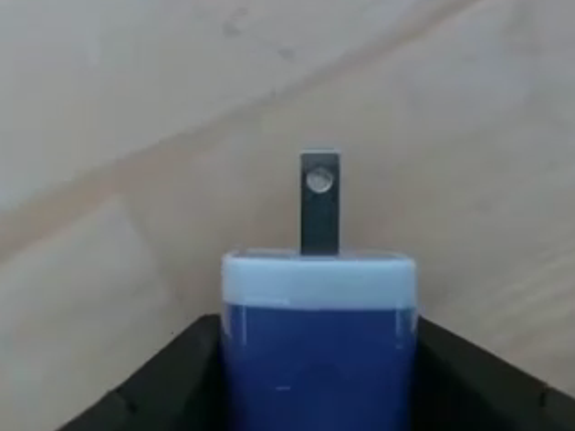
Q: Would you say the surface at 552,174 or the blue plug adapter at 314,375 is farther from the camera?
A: The surface at 552,174.
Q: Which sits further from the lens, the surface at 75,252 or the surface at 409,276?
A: The surface at 75,252.
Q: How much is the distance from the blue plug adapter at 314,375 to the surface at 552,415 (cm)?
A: 2.9 cm.
